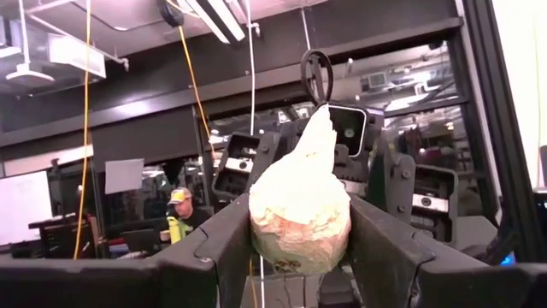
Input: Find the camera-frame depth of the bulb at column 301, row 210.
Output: The bulb at column 301, row 210 sits 0.08 m from the camera.
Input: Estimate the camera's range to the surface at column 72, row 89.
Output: The distance from the camera to the surface at column 72, row 89 comes out to 3.63 m.
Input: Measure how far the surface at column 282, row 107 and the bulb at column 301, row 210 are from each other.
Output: Measured in 3D, the distance from the surface at column 282, row 107 to the bulb at column 301, row 210 is 3.43 m.
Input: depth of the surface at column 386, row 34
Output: In this image, the depth of the surface at column 386, row 34 is roughly 3.09 m.
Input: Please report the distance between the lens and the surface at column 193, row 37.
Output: The estimated depth of the surface at column 193, row 37 from the camera is 3.48 m.
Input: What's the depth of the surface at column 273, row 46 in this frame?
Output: In camera coordinates, the surface at column 273, row 46 has a depth of 3.36 m.
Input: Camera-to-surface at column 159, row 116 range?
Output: The surface at column 159, row 116 lies at roughly 3.56 m from the camera.
